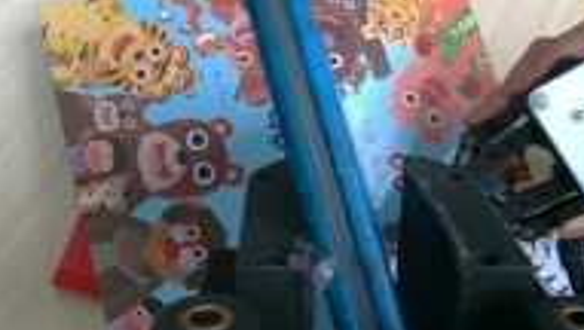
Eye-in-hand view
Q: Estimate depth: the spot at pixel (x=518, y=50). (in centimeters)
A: About 46.1 centimeters from the camera.
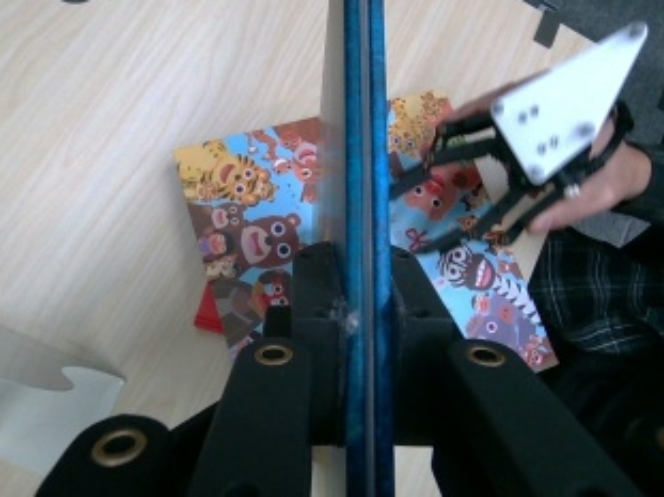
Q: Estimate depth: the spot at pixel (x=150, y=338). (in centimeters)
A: About 37.2 centimeters from the camera.
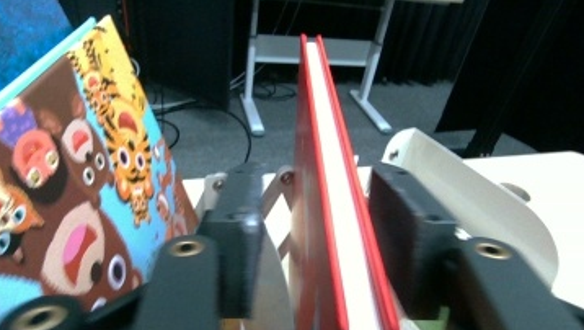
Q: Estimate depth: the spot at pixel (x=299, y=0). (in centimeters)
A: About 214.6 centimeters from the camera.
